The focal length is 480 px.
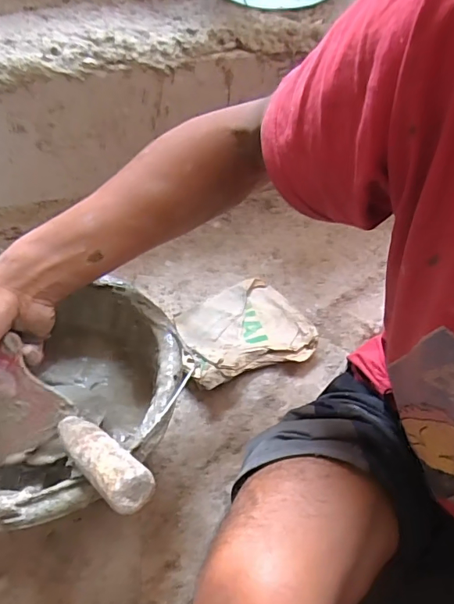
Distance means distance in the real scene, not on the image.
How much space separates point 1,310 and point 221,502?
0.309 meters

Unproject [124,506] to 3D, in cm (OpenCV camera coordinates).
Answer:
(-6.8, 13.9, 32.8)

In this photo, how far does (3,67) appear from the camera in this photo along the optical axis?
60.2 cm

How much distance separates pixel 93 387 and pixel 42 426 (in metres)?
0.091

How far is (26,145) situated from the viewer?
68.4 cm

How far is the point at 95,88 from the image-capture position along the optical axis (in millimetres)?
635

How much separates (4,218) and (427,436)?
2.250 ft

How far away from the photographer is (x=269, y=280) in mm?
722

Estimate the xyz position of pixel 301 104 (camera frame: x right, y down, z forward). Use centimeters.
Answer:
(5.1, -13.4, 32.2)

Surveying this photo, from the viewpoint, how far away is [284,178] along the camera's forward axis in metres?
0.358

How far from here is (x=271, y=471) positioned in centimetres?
42.8

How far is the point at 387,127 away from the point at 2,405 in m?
0.400

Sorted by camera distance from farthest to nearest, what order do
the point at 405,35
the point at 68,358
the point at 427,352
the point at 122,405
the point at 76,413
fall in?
the point at 68,358 → the point at 122,405 → the point at 76,413 → the point at 427,352 → the point at 405,35

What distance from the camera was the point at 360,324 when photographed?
0.681m

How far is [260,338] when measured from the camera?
641mm

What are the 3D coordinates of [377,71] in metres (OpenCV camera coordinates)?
(0.076, -0.116, 0.235)

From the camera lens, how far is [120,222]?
43.5 centimetres

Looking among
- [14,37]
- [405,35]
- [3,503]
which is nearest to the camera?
[405,35]

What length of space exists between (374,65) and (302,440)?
1.120 ft

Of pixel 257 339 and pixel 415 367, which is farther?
pixel 257 339

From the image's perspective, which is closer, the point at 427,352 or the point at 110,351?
the point at 427,352

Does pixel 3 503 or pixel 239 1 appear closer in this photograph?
pixel 3 503

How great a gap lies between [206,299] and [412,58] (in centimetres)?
51.2
